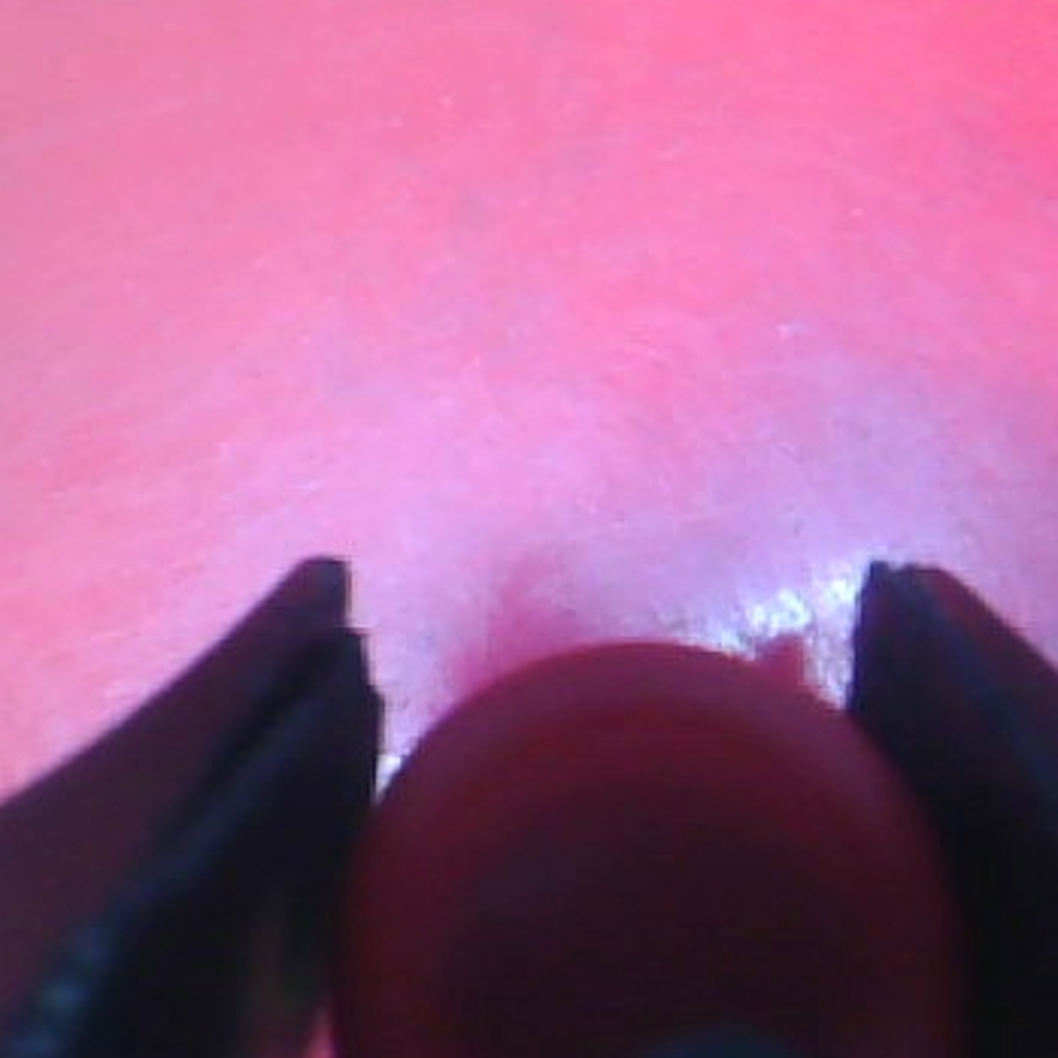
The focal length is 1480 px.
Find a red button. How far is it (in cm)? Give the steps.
Position in the image: (641, 847)
Endpoints: (353, 883), (944, 883)
Size in pixels = 944 - 353 = 591 px
Real size ≈ 3.6 cm
Distance = focal length × real size / size in pixels = 1480 × 3.6 / 591 = 9.0 cm
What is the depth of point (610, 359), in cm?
17.4
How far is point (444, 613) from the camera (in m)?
0.166
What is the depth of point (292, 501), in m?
0.169
